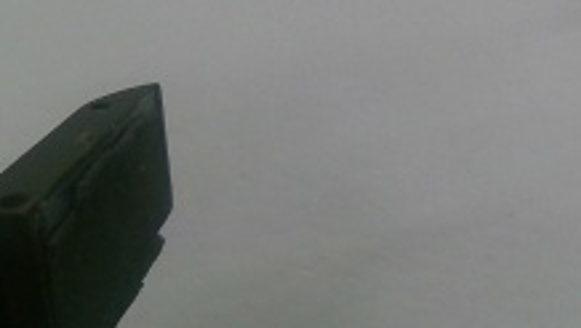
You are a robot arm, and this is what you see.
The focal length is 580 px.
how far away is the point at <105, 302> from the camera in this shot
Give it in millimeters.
around 80 mm
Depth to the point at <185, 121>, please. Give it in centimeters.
around 17.1 cm
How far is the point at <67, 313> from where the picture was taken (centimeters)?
around 7.2 cm
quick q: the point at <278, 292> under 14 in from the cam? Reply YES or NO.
YES
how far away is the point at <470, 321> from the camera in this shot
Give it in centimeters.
around 13.9 cm
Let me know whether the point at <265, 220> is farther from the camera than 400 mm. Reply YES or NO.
NO
